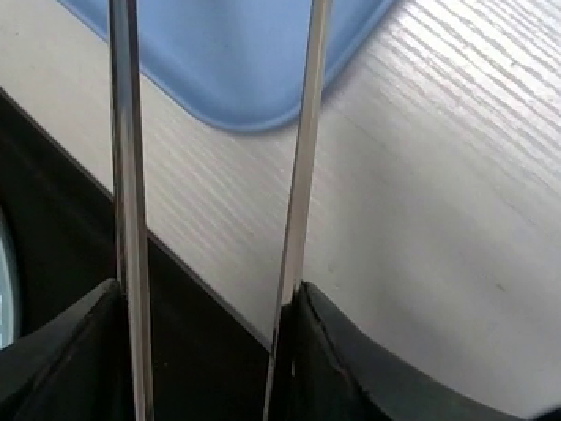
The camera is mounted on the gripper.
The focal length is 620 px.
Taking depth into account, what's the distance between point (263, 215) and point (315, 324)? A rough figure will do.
5 inches or so.
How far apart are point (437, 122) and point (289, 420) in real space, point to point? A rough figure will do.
Around 5 inches, point to point.
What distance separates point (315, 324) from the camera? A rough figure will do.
I'd say 4 inches.
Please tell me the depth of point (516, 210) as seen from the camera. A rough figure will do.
Roughly 8 inches from the viewpoint.
